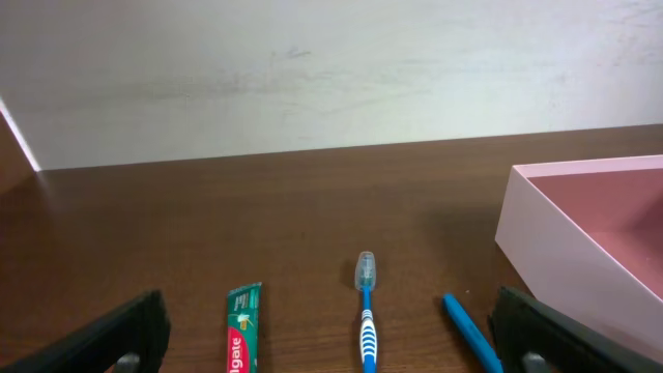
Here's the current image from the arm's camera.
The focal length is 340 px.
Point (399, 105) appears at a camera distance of 60 cm.
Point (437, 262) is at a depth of 35 cm.
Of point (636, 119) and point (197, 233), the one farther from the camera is point (636, 119).
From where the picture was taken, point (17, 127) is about 60 cm away.
